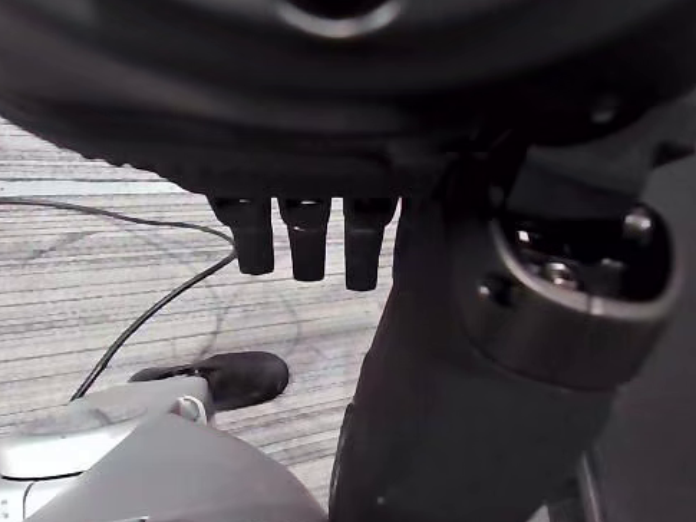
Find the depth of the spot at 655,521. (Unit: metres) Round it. Looks like 0.34 metres.
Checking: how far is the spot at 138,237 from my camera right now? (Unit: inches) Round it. It's about 21 inches away.
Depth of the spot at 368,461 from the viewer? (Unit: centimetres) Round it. Around 8 centimetres.
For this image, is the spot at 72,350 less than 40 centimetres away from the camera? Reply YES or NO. NO
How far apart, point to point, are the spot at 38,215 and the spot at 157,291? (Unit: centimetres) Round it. About 16 centimetres, straight-line.
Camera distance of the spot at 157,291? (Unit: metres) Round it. I'd estimate 0.54 metres.
